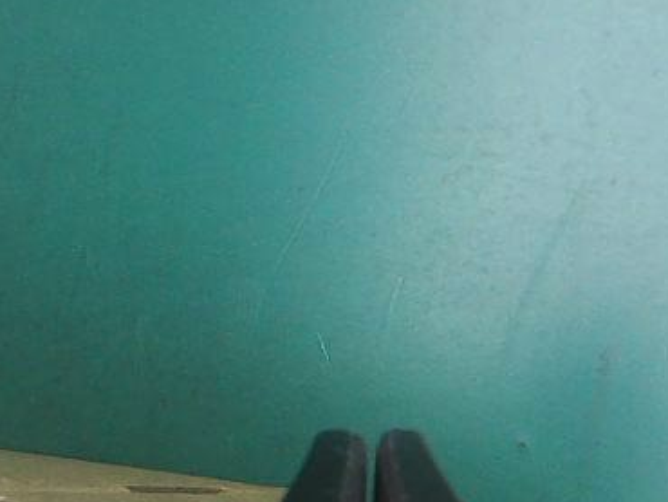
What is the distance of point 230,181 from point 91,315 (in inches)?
2.84

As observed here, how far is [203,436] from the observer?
317 millimetres

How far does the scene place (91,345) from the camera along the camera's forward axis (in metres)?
0.33

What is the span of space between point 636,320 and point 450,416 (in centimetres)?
6.7

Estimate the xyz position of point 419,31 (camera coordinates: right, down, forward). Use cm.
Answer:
(3.0, -7.6, 30.8)

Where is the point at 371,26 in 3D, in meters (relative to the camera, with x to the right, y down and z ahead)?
(0.013, -0.079, 0.313)

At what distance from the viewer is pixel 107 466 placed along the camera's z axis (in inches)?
12.49

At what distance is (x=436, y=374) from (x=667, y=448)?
0.246ft

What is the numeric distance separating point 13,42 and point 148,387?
14.5cm

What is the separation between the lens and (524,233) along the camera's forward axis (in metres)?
0.29

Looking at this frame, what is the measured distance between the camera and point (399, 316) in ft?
0.99

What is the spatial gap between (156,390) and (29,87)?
0.418 feet

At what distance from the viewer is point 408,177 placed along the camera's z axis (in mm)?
304

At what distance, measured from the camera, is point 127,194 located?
1.095ft

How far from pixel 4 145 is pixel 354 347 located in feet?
0.52

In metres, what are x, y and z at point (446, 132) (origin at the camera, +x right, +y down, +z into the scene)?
(0.038, -0.040, 0.302)

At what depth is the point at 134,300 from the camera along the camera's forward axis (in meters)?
0.33

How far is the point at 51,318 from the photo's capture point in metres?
0.34
